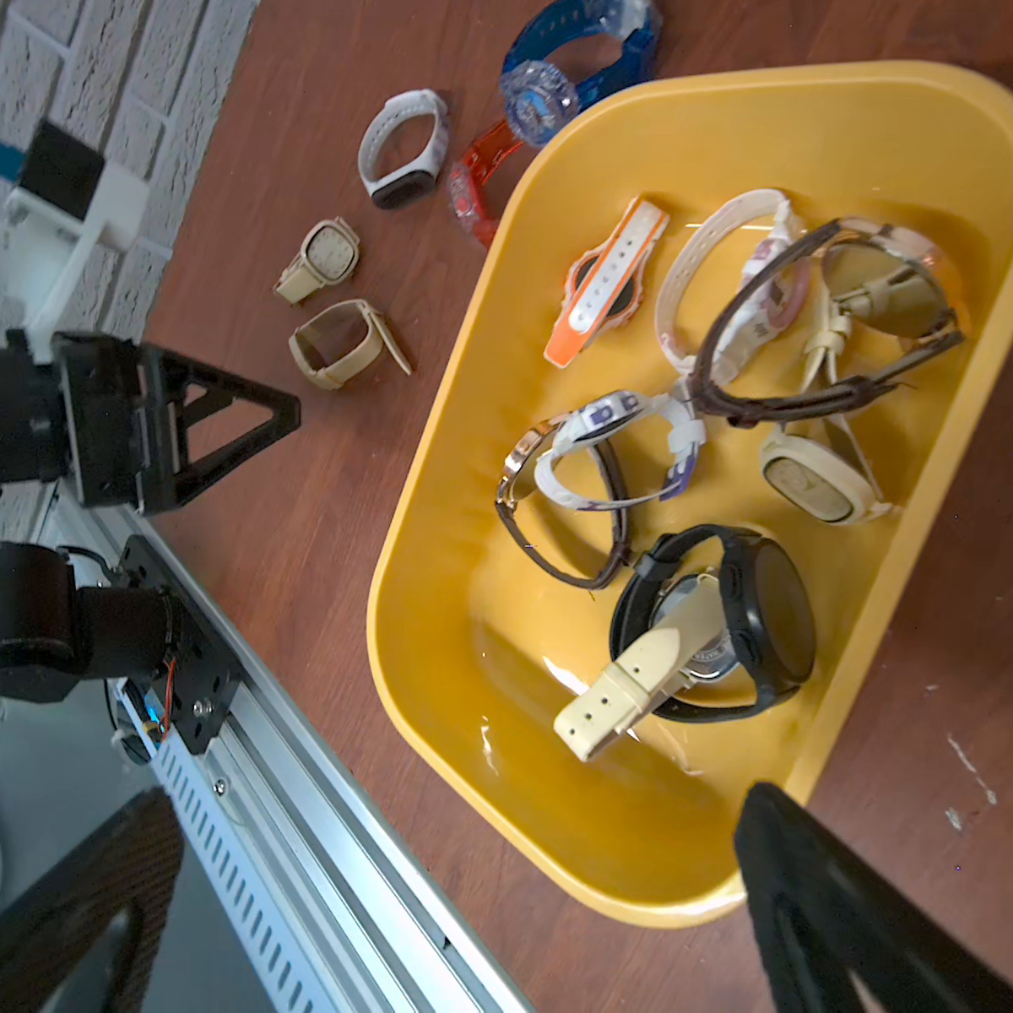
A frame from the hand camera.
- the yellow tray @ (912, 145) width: 17cm
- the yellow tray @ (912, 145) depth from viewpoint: 16cm
